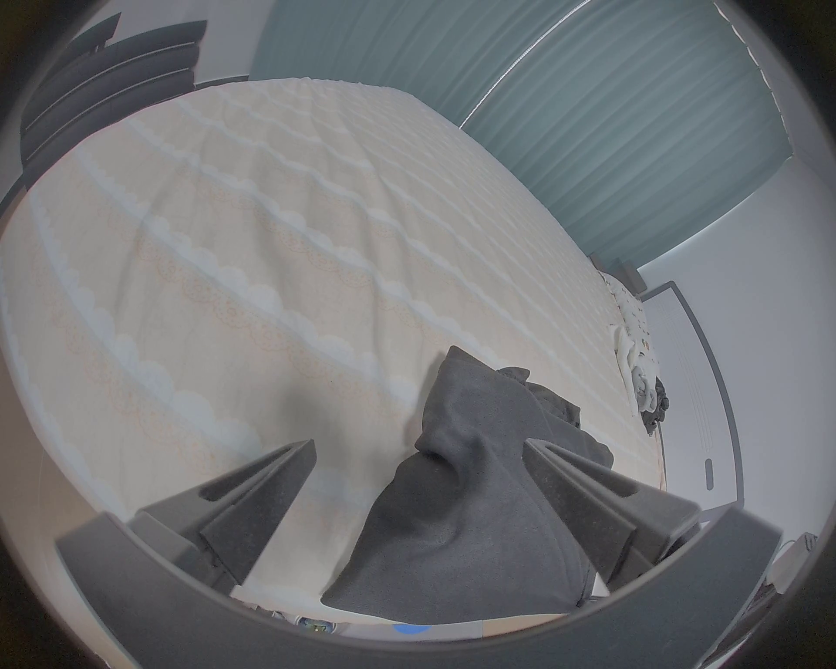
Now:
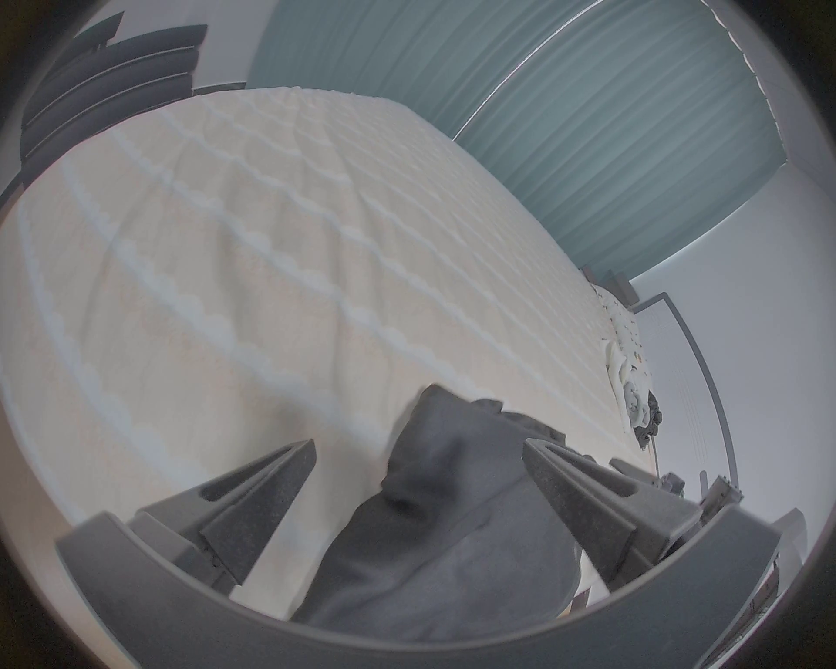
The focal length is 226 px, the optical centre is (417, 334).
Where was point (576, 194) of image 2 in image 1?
[583, 182]
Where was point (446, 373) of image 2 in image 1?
[471, 344]
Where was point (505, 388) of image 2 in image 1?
[523, 362]
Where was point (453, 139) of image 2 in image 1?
[460, 127]
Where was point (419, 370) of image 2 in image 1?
[448, 340]
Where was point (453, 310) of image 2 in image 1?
[473, 288]
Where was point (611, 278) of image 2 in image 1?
[618, 265]
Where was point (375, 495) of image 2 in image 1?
[414, 454]
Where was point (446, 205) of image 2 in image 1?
[459, 191]
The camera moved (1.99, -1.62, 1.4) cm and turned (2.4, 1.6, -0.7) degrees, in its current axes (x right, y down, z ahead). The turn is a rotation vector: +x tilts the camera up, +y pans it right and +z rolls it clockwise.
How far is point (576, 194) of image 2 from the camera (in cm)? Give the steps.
Match in image 1: (583, 182)
Lens distortion: too large to triangulate
Estimated depth ≈ 112.9 cm
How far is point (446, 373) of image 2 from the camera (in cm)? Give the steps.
Match in image 1: (471, 344)
Lens distortion: small
With the camera's turn undone = (471, 344) rotated by (-2.4, -1.6, 0.7) degrees = (464, 354)
Shift in y = 354 - 373 = -19 px
Pixels from centre = 354 - 334 = 20 px
Depth = (focal length · move down - pixels from centre · move ahead) / shift = (226 · (-1.62) - 20 · 1.4) / (-19) = (-366.12 - 28) / (-19) = -394.12 / (-19) = 20.7 cm
